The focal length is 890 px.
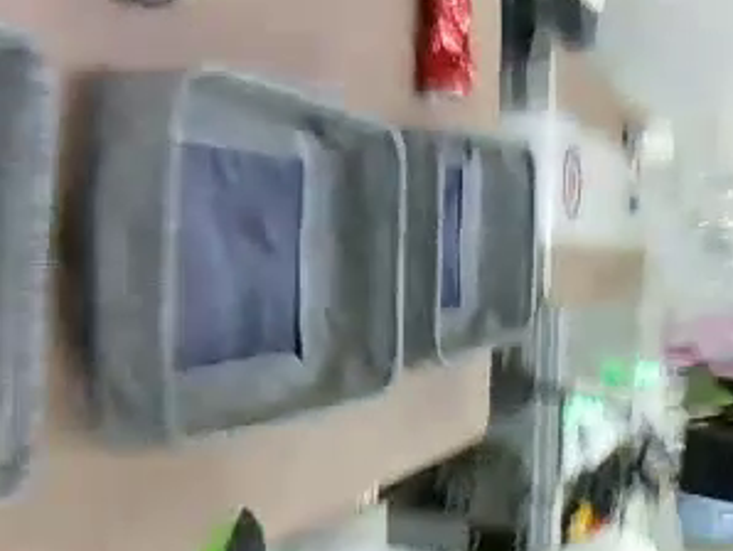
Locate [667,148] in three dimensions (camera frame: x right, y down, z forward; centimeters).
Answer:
(106.1, -46.0, 302.5)

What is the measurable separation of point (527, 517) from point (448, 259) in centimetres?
126.6

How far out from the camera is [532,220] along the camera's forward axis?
103.2cm

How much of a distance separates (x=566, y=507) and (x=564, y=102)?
980 mm

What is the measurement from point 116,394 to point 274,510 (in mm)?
260

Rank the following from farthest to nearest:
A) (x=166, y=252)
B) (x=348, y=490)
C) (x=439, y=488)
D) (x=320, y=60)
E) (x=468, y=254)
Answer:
(x=439, y=488), (x=468, y=254), (x=348, y=490), (x=320, y=60), (x=166, y=252)

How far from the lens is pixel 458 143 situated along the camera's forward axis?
39.70 inches

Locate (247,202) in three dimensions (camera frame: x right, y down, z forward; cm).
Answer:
(-9.1, -5.5, 67.1)

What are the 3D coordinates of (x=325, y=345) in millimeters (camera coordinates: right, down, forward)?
(-35, 59, 752)

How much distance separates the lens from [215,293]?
2.101 ft

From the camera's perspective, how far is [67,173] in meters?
0.514

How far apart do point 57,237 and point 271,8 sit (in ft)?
0.927

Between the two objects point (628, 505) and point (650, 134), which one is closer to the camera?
point (628, 505)

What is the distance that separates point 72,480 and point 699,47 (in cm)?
328.4

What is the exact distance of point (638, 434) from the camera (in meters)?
2.104

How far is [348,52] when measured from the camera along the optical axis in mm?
802

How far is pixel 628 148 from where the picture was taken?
108.62 inches

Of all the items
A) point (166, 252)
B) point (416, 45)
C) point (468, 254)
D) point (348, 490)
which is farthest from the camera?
point (468, 254)

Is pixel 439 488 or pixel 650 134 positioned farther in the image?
pixel 650 134

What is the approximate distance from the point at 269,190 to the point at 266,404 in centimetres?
16.6

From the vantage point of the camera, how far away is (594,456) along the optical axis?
2090mm

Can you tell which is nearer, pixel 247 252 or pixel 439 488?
pixel 247 252

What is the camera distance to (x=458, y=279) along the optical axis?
103.8 cm
